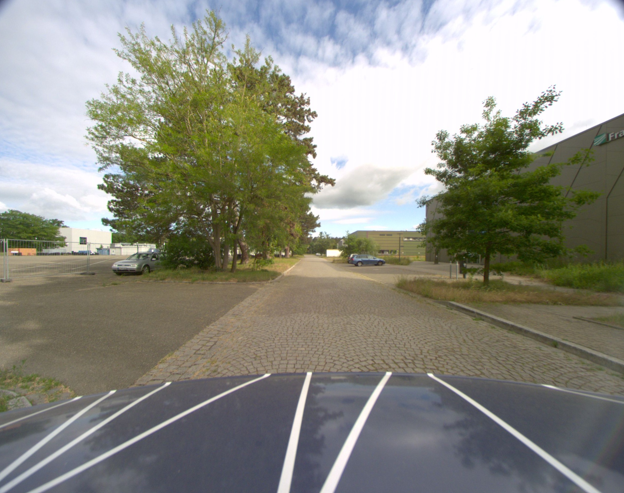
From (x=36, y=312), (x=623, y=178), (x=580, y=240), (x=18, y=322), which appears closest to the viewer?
(x=18, y=322)

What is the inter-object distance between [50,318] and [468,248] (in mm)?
13103

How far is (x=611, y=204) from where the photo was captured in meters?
15.2

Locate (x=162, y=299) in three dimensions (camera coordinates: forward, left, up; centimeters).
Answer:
(797, 513, -185)

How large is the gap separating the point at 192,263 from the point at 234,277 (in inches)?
129

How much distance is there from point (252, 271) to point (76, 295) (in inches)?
355

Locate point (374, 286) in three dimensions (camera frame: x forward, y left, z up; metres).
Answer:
(12.10, -3.24, -2.09)

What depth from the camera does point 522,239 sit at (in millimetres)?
8189

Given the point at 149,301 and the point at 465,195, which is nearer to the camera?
the point at 149,301

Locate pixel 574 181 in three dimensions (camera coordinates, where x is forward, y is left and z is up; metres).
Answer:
(17.45, -19.03, 4.67)

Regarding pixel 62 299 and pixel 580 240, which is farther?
pixel 580 240

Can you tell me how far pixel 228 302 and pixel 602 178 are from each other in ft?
79.0

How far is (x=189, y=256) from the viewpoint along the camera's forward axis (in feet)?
43.8

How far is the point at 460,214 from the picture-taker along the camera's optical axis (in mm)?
8928

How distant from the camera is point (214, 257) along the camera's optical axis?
1556cm

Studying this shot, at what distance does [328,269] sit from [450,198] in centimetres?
1553

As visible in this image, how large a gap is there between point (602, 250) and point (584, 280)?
868cm

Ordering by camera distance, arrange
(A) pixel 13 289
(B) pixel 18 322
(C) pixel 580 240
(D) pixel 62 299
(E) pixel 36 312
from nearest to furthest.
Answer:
(B) pixel 18 322 → (E) pixel 36 312 → (D) pixel 62 299 → (A) pixel 13 289 → (C) pixel 580 240

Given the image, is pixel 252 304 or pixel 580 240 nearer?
pixel 252 304

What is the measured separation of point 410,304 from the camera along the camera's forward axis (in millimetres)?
7855

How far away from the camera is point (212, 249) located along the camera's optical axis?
49.8 ft

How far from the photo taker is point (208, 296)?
8669 mm

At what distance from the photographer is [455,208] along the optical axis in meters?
9.04
